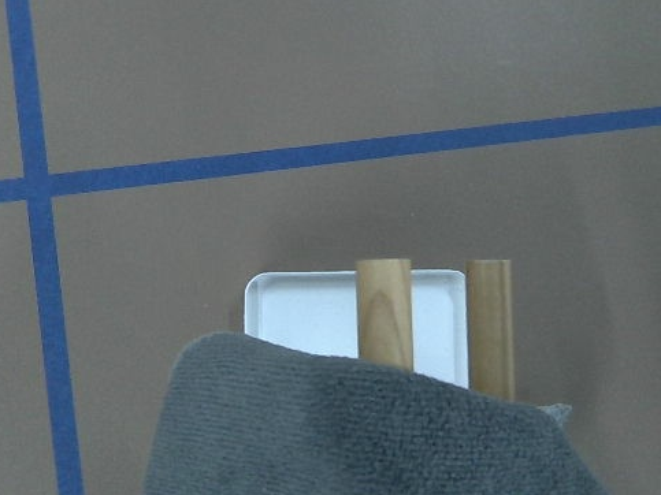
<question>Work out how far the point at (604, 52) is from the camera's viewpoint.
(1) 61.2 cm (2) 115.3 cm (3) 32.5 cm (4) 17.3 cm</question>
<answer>(3)</answer>
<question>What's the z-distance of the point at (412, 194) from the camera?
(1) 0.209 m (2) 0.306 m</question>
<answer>(2)</answer>
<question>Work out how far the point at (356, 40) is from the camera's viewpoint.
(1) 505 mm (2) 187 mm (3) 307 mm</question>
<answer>(3)</answer>
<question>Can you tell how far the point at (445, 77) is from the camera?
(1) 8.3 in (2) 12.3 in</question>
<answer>(2)</answer>
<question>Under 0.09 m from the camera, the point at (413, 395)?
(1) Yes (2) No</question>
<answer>(2)</answer>
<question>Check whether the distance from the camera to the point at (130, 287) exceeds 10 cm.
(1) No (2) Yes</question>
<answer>(2)</answer>
